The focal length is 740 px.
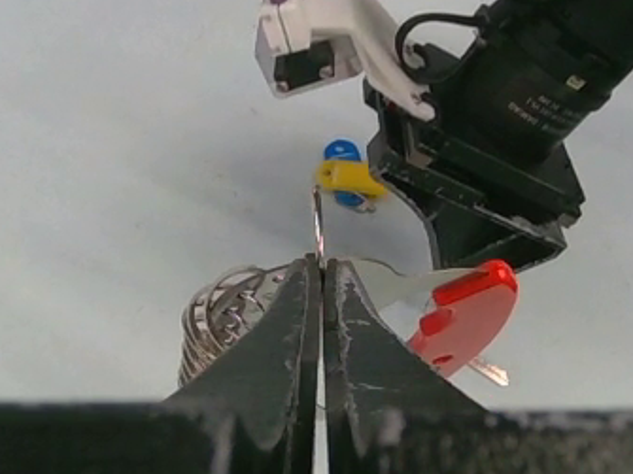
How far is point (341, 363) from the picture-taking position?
0.310 ft

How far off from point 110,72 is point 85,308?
17.1 centimetres

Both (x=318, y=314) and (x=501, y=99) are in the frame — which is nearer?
(x=318, y=314)

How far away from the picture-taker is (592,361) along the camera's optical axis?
0.41m

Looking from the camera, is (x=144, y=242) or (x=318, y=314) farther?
(x=144, y=242)

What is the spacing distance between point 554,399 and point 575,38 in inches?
8.20

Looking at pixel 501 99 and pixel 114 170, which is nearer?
pixel 501 99

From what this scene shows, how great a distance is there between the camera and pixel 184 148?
466mm

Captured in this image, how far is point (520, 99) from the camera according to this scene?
0.947 ft

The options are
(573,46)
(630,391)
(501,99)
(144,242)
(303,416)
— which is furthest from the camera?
(144,242)

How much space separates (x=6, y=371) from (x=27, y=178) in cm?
12.1

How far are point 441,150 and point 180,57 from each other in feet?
0.88

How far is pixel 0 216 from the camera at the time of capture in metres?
0.44

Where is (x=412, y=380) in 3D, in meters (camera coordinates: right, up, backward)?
(0.011, -0.017, -0.088)

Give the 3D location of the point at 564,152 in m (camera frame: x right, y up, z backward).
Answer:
(0.113, 0.039, -0.331)

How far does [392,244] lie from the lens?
43.8 centimetres

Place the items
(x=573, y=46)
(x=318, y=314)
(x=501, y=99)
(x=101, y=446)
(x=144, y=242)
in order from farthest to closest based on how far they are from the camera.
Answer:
1. (x=144, y=242)
2. (x=501, y=99)
3. (x=573, y=46)
4. (x=318, y=314)
5. (x=101, y=446)

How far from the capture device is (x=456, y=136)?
295 mm

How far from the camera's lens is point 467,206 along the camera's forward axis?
1.043 ft

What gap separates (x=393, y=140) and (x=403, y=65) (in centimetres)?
3.1

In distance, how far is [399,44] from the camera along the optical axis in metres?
0.29

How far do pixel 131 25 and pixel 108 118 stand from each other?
83 mm

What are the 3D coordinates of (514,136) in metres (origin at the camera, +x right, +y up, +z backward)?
(0.082, 0.041, -0.301)
